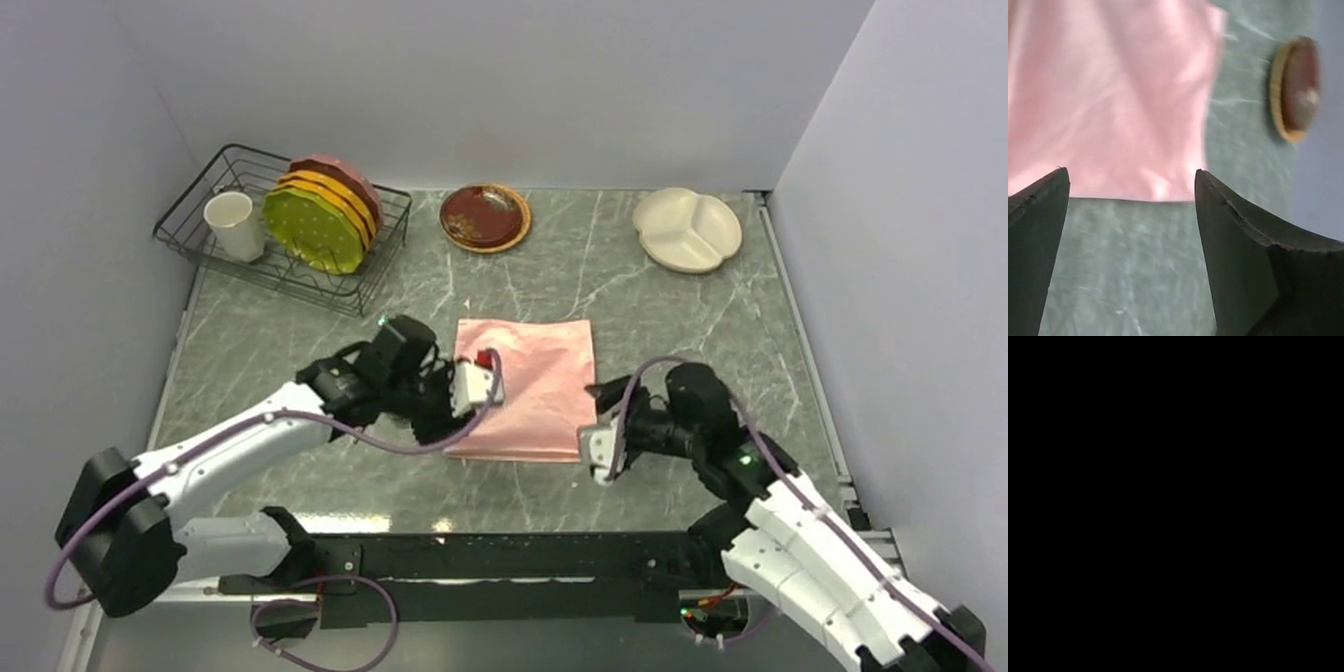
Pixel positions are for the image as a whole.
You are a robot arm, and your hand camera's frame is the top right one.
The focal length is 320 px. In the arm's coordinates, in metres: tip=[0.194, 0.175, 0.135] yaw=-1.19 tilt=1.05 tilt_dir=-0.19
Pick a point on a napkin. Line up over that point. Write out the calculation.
Napkin: pixel (1095, 74)
Spot straight below the gripper: (1018, 153)
Gap right in the picture ≈ 0.072 m
Gap up in the picture ≈ 0.067 m
Picture right, in the arm's axes = (cos(yaw), sin(yaw)) = (cos(-1.19), sin(-1.19)) = (0.372, -0.928)
Picture up, in the arm's axes = (-sin(yaw), cos(yaw)) = (0.928, 0.372)
Move = gap right × picture right + gap up × picture up = 0.072 × (0.372, -0.928) + 0.067 × (0.928, 0.372) = (0.089, -0.042) m
Target = tip + move = (0.194, 0.175) + (0.089, -0.042) = (0.283, 0.133) m
Distance to move = √(0.089² + (-0.042)²) = 0.098 m
Lined up to begin with (within 0.02 m)? 0.098 ≥ 0.02, so no
